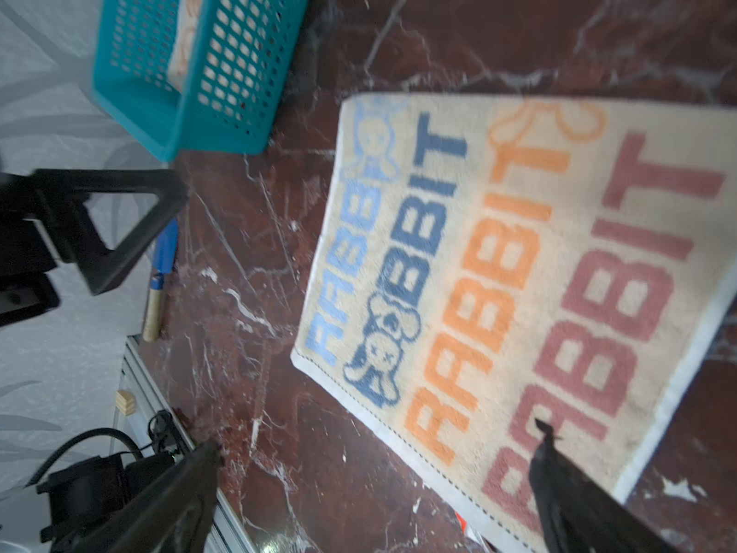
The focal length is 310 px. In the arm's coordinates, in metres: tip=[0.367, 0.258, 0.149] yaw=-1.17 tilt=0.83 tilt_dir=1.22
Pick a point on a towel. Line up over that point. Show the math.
Towel: pixel (542, 238)
Spot straight below the gripper: (495, 373)
Error right in the picture ≈ 0.029 m
Error up in the picture ≈ 0.077 m
Picture right, in the arm's axes = (cos(yaw), sin(yaw)) = (cos(-1.17), sin(-1.17)) = (0.390, -0.921)
Picture up, in the arm's axes = (-sin(yaw), cos(yaw)) = (0.921, 0.390)
Move = error right × picture right + error up × picture up = 0.029 × (0.390, -0.921) + 0.077 × (0.921, 0.390) = (0.082, 0.003) m
Target = tip + move = (0.367, 0.258) + (0.082, 0.003) = (0.449, 0.261) m
Distance to move = √(0.082² + 0.003²) = 0.082 m
Lined up before the move (within 0.02 m)? 0.082 ≥ 0.02, so no
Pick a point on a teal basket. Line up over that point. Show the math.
Teal basket: pixel (220, 116)
Spot straight below the gripper: (495, 373)
Error right in the picture ≈ -0.232 m
Error up in the picture ≈ 0.208 m
Picture right, in the arm's axes = (cos(yaw), sin(yaw)) = (cos(-1.17), sin(-1.17)) = (0.390, -0.921)
Picture up, in the arm's axes = (-sin(yaw), cos(yaw)) = (0.921, 0.390)
Move = error right × picture right + error up × picture up = -0.232 × (0.390, -0.921) + 0.208 × (0.921, 0.390) = (0.101, 0.295) m
Target = tip + move = (0.367, 0.258) + (0.101, 0.295) = (0.468, 0.553) m
Distance to move = √(0.101² + 0.295²) = 0.312 m
Lined up before the move (within 0.02 m)? 0.312 ≥ 0.02, so no
